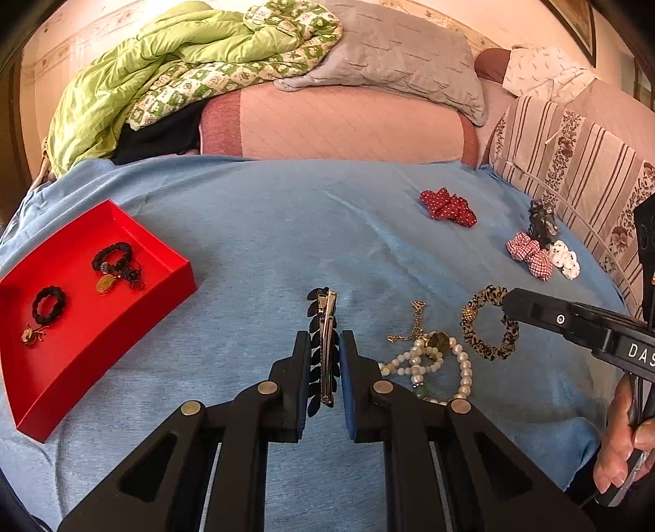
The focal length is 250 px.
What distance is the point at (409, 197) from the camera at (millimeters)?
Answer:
409 millimeters
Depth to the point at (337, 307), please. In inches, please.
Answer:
8.7 inches
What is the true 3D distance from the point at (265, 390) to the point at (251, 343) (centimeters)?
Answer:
11.5 centimeters
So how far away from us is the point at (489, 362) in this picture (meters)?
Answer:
0.185 meters
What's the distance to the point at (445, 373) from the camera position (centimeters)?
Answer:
17.7 centimeters
